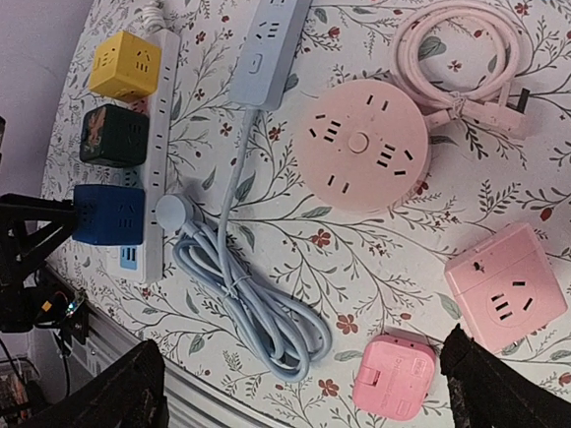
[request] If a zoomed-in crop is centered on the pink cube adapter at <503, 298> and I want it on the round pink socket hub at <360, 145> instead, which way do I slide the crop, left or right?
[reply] left
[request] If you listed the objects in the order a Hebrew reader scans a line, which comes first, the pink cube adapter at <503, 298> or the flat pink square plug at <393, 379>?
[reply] the pink cube adapter
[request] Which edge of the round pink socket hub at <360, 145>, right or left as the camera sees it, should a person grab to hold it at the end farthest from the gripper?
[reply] right
